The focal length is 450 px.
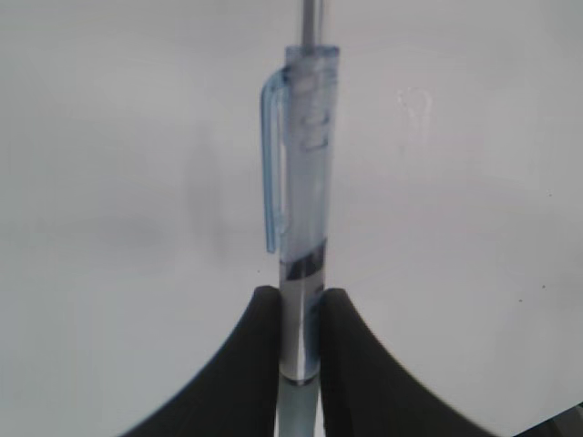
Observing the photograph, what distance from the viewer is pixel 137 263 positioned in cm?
20.2

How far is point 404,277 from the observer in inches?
8.61

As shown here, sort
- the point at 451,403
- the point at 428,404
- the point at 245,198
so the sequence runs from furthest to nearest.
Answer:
the point at 451,403 → the point at 245,198 → the point at 428,404

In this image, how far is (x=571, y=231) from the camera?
22.1 cm

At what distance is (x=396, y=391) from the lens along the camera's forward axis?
0.240 ft

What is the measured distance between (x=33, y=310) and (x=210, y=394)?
16.9cm

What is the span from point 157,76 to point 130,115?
0.74 inches

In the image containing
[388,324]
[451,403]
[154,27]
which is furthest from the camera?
[451,403]

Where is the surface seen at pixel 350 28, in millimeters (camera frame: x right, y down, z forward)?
(23, -69, 178)

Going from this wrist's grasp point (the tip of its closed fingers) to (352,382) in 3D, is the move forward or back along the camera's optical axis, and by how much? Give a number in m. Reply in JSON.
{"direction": "back", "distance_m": 0.045}

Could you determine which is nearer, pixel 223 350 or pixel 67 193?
pixel 223 350

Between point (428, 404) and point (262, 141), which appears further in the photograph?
point (262, 141)

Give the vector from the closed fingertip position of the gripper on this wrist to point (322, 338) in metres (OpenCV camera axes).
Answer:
(0.005, 0.000, -0.016)

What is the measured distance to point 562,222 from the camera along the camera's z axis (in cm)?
21.8

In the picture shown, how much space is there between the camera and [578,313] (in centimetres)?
23.8

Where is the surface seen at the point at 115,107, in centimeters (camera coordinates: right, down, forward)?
(-7.0, -3.8, 17.9)

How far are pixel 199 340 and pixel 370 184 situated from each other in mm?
111

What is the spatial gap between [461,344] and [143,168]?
0.594ft

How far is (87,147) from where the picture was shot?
0.183 metres

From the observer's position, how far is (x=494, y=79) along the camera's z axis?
0.626 ft

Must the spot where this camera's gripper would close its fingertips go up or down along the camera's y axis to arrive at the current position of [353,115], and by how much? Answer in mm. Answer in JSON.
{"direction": "up", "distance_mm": 69}

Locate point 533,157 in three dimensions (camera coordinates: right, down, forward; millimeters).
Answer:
(109, -21, 205)

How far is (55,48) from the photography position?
170mm

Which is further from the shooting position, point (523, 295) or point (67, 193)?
point (523, 295)

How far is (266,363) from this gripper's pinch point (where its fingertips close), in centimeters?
3.7

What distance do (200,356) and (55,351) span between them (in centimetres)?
6.7

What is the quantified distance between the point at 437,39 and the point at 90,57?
136 mm
